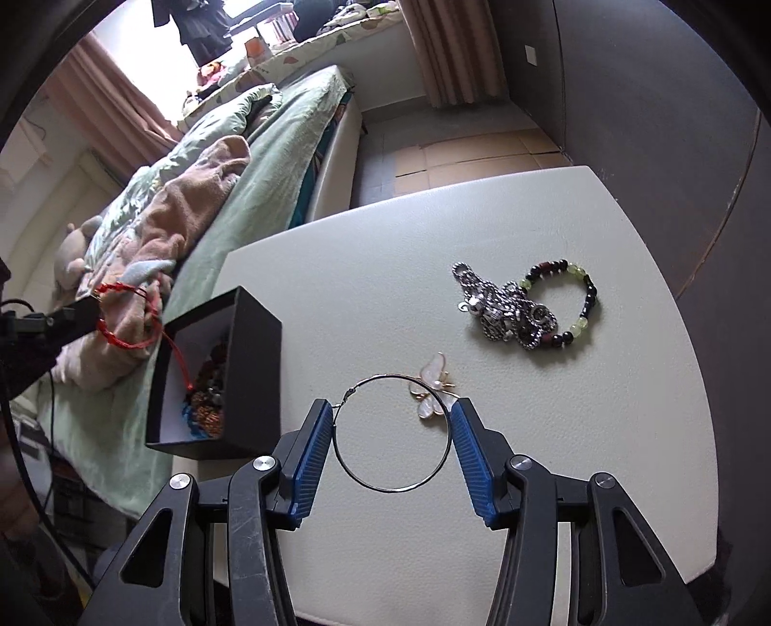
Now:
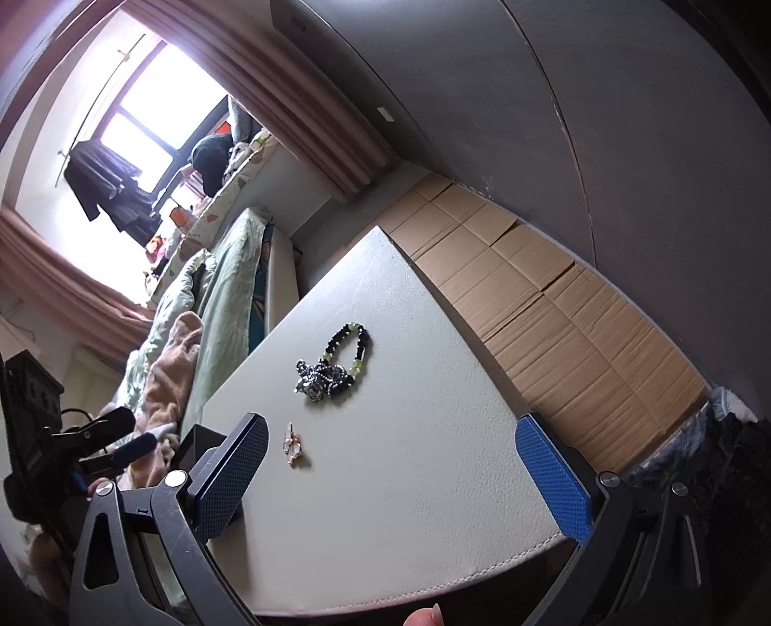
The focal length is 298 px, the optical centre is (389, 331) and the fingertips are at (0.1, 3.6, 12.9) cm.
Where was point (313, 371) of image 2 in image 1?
[504, 296]
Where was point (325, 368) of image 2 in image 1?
[526, 302]
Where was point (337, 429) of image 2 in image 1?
[539, 401]
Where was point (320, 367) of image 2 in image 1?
[516, 295]
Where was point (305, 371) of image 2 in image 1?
[477, 287]
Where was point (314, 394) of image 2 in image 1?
[500, 331]
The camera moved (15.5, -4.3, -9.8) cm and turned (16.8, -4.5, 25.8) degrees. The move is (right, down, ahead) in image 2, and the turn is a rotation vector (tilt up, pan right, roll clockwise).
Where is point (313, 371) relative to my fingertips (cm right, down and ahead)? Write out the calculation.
Match in image 1: (504, 296)
Lens distortion: small
With the camera's turn undone = (504, 296) rotated by (-16.8, 4.5, -25.8) degrees = (521, 328)
Disparity in x = 521 − 313 = 208 px
Pixels from centre = 521 − 389 = 132 px
Depth = (focal length × move right − pixels from centre × move ahead) ÷ disparity = (298 × 15.5 − 132 × (-9.8)) ÷ 208 = (4619 − (-1293.6)) ÷ 208 = 5912.6 ÷ 208 = 28.4 cm
Right of the camera ≈ -7.5 cm
Down from the camera ≈ 3.9 cm
From the fingertips = (right, down, depth) − fingertips = (-7.5, 3.9, 28.4) − (0.1, 3.6, 12.9) = (-7.6, 0.3, 15.5) cm
Between the fingers? no
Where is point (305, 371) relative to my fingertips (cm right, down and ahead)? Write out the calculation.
Match in image 1: (477, 287)
Lens distortion: small
With the camera's turn undone = (477, 287) rotated by (-16.8, 4.5, -25.8) degrees = (492, 333)
Disparity in x = 492 − 305 = 187 px
Pixels from centre = 492 − 389 = 103 px
Depth = (focal length × move right − pixels from centre × move ahead) ÷ disparity = (298 × 15.5 − 103 × (-9.8)) ÷ 187 = (4619 − (-1009.4)) ÷ 187 = 5628.4 ÷ 187 = 30.1 cm
Right of the camera ≈ -8.8 cm
Down from the camera ≈ 4.2 cm
From the fingertips = (right, down, depth) − fingertips = (-8.8, 4.2, 30.1) − (0.1, 3.6, 12.9) = (-8.9, 0.6, 17.2) cm
Between the fingers? no
